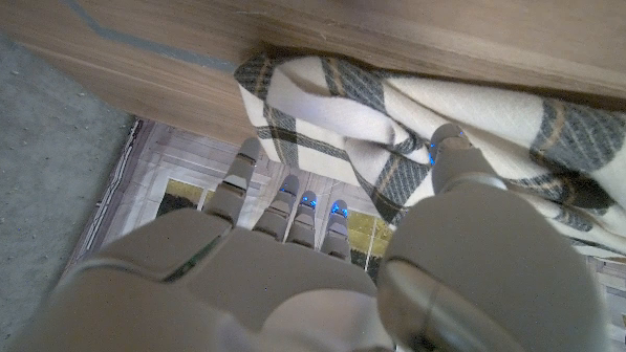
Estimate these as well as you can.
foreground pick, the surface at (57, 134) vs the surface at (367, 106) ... surface at (367, 106)
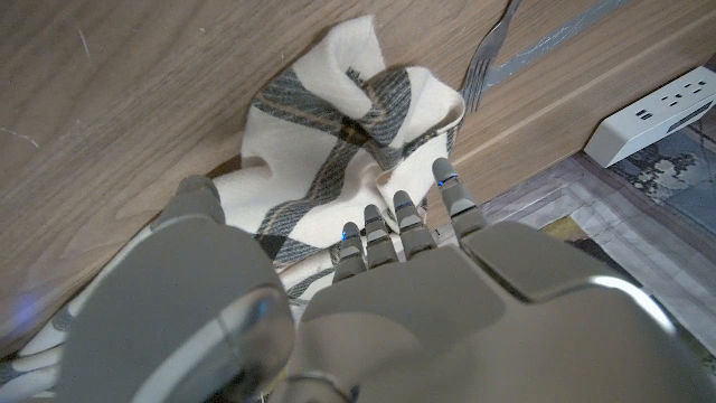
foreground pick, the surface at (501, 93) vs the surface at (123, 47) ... surface at (123, 47)
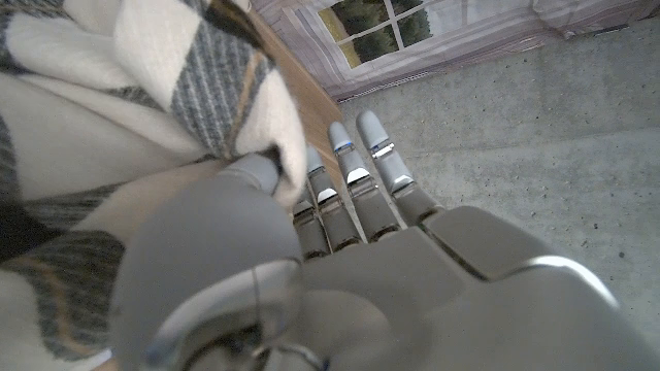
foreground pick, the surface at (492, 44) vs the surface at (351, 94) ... surface at (492, 44)
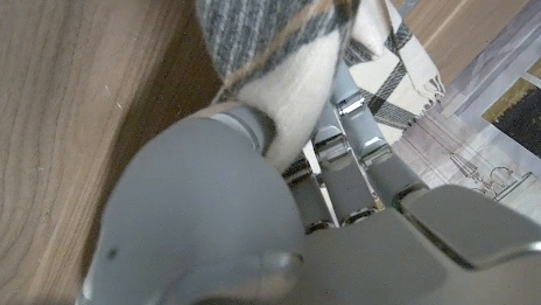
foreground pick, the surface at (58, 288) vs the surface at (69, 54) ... surface at (69, 54)
